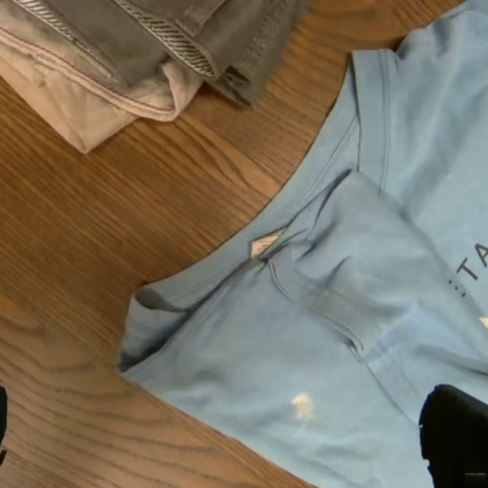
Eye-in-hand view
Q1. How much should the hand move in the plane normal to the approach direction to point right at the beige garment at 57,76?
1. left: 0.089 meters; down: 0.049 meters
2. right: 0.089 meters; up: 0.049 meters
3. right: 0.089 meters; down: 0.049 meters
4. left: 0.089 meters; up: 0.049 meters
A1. 4. left: 0.089 meters; up: 0.049 meters

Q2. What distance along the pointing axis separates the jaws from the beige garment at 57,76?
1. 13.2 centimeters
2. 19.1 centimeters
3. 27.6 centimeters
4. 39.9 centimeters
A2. 2. 19.1 centimeters

